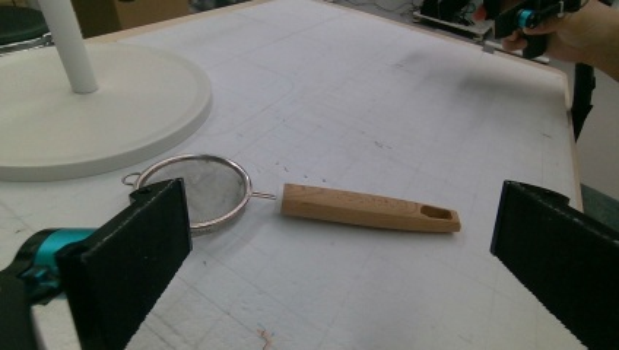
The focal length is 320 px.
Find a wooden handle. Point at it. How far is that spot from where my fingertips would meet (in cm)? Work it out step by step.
Where the fingertips would meet: pixel (336, 196), depth ≈ 11.4 cm
Wooden handle: pixel (318, 203), depth ≈ 19.7 cm
Forward = object depth − fingertip depth = 19.7 − 11.4 = 8.3 cm
Right of the fingertips ≈ -0.4 cm
Down from the fingertips ≈ 1.0 cm
Total distance = √(forward² + right² + down²) = √(8.3² + (-0.4)² + 1.0²) = 8.4 cm
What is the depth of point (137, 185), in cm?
20.0
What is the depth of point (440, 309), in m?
0.17
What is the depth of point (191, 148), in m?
0.25
